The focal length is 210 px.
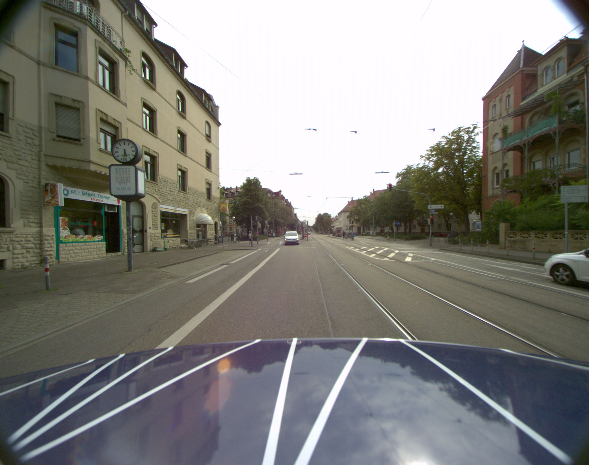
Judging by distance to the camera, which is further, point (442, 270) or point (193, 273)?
point (193, 273)

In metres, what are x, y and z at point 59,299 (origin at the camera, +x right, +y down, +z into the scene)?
(-6.05, 1.65, 5.30)

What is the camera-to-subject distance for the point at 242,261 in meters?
12.9

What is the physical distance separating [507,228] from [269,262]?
18.0m

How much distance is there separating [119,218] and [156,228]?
313cm

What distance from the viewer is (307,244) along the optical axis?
26.2m

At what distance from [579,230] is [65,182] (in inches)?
1067

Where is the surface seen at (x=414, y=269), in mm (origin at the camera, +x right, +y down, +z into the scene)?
(4911, 1428, 8566)

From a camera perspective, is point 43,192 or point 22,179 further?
point 43,192

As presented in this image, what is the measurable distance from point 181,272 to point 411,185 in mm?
39031

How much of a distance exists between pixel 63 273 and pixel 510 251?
25265mm

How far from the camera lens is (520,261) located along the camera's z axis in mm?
10906

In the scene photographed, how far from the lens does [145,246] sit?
562 inches

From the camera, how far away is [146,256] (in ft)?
42.5

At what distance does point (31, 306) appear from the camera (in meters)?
4.74

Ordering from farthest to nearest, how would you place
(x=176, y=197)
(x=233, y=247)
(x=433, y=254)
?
(x=233, y=247) → (x=176, y=197) → (x=433, y=254)

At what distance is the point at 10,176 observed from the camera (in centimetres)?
779

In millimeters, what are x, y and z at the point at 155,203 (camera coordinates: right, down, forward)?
(-10297, -2309, 15228)

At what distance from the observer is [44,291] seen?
584 cm

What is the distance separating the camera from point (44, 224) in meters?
8.73

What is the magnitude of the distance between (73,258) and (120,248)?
8.20 feet

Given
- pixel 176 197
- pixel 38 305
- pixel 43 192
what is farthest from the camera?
pixel 176 197

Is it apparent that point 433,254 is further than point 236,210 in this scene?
No
